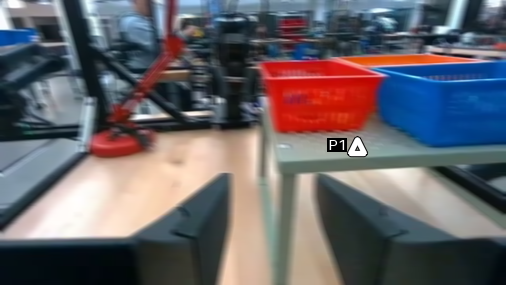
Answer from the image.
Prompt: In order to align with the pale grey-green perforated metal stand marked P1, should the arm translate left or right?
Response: right

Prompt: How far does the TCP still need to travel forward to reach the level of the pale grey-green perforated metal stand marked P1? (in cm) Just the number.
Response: 11

